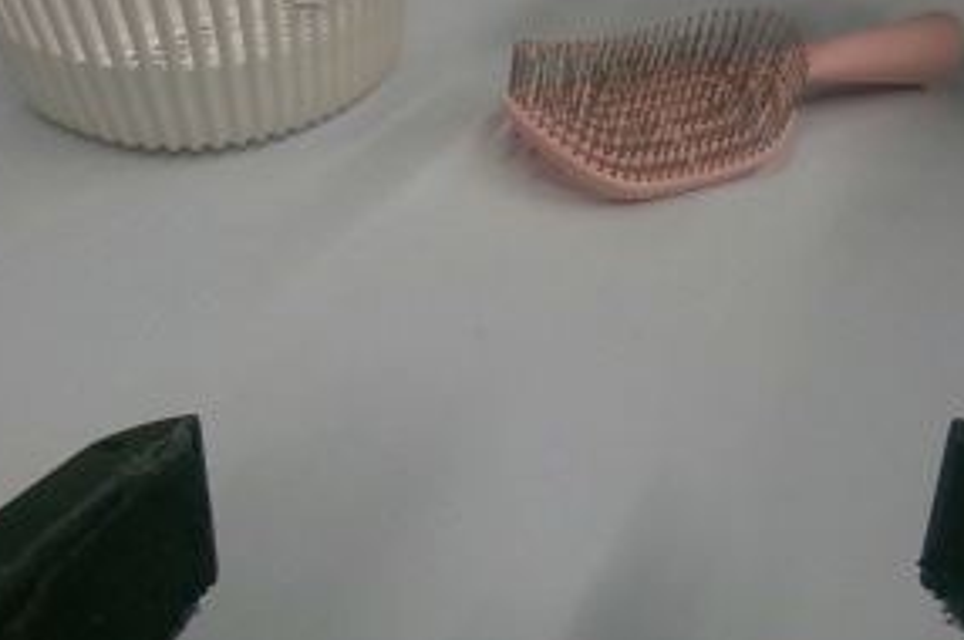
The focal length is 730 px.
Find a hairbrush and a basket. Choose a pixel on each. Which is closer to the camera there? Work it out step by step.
Hairbrush: pixel (652, 109), depth ≈ 27.8 cm
Basket: pixel (166, 69), depth ≈ 21.9 cm
Comparison: 21.9 < 27.8
Answer: basket
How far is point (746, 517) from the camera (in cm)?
18.1
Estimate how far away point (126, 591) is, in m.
0.073
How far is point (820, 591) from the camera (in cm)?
17.0
